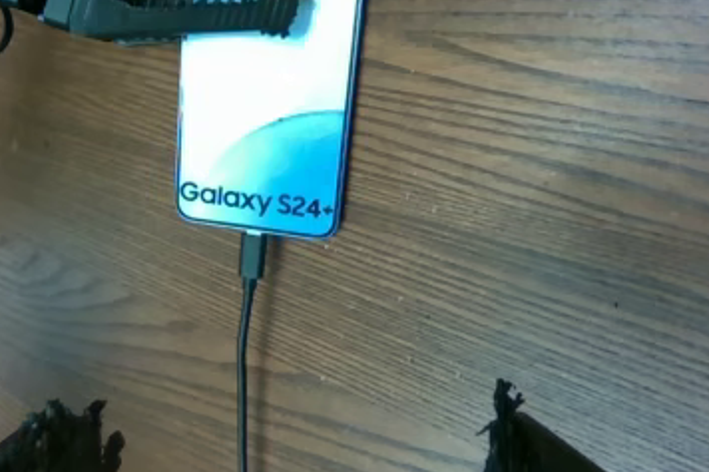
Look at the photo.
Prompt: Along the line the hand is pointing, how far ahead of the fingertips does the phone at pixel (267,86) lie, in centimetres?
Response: 20.8 centimetres in the pointing direction.

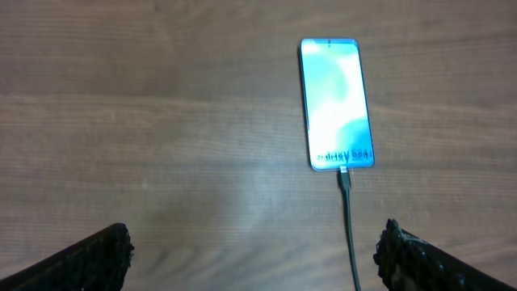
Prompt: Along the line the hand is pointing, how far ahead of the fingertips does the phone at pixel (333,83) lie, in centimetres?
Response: 24.3 centimetres in the pointing direction.

